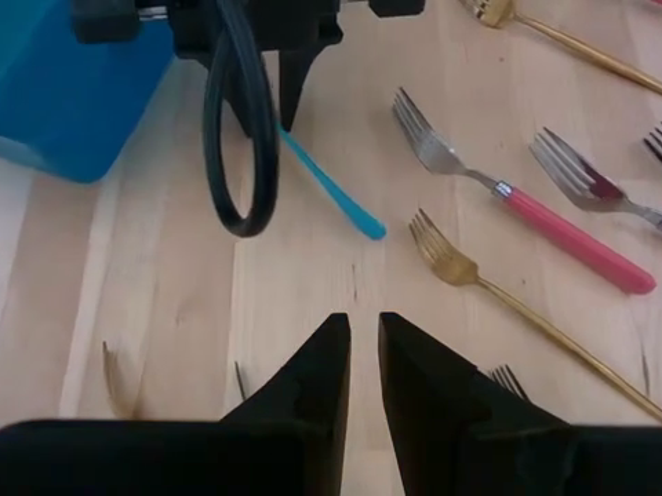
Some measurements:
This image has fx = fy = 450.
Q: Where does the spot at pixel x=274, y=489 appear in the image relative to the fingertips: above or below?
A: In the image, the spot at pixel x=274, y=489 is below the fingertips.
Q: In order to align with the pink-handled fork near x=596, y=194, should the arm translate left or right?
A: Should be right.
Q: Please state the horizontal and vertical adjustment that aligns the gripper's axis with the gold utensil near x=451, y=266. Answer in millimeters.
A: Move 67 mm to the right and 43 mm down.
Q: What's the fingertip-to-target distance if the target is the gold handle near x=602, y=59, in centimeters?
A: About 32.3 cm straight-line.
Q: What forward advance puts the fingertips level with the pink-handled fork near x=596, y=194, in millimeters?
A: 171 mm or so.
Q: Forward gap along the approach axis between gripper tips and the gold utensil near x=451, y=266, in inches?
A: That'd be 5.9 in.
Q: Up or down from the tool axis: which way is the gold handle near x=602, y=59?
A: To aim directly at the gold handle near x=602, y=59, the end effector must shift, in its own frame, up.
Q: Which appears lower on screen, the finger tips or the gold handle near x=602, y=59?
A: In the photo, the finger tips appear lower than the gold handle near x=602, y=59.
